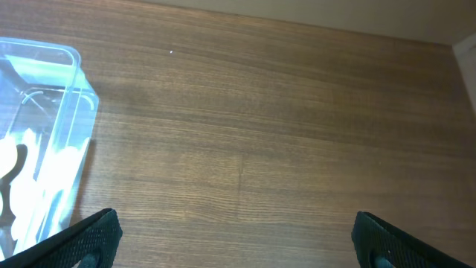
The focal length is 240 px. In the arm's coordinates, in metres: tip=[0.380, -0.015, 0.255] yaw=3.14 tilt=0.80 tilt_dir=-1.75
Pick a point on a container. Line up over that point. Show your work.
Container: pixel (48, 97)
Where the gripper would land: (201, 222)
Offset right in the image ≈ -0.240 m
Offset up in the image ≈ 0.175 m
Image right, in the arm's axes = (cos(yaw), sin(yaw)) = (cos(3.14), sin(3.14)) = (-1.000, 0.002)
Image up, in the arm's axes = (-sin(yaw), cos(yaw)) = (-0.002, -1.000)
Move = offset right × image right + offset up × image up = -0.240 × (-1.000, 0.002) + 0.175 × (-0.002, -1.000) = (0.240, -0.175) m
Target = tip + move = (0.380, -0.015) + (0.240, -0.175) = (0.620, -0.190) m
Distance to move = √(0.240² + (-0.175)²) = 0.297 m
Lined up before the move (within 0.02 m)? 0.297 ≥ 0.02, so no
